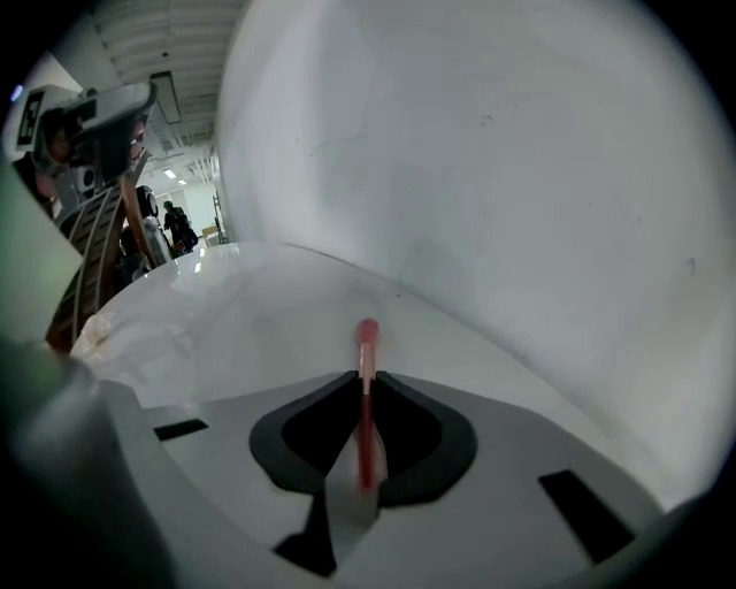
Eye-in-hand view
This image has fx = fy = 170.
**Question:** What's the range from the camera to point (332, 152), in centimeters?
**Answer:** 20.5 cm

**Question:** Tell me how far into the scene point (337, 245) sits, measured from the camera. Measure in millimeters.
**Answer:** 287 mm

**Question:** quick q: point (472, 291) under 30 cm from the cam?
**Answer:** Yes

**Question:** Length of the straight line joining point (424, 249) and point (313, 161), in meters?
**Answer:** 0.239 m

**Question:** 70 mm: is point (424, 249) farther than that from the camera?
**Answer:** Yes

